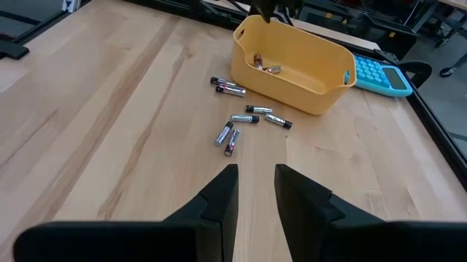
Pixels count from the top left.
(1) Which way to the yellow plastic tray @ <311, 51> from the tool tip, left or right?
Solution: right
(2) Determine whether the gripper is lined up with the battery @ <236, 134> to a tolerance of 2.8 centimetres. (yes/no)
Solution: no
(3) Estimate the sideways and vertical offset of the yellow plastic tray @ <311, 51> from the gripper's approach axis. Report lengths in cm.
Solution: right by 14.1 / up by 4.2
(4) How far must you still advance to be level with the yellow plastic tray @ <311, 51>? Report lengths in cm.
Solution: 39.4
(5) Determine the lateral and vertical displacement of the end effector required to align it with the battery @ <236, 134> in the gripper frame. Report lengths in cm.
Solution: left by 0.9 / down by 6.3
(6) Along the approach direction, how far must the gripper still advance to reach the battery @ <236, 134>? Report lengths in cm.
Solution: 21.0
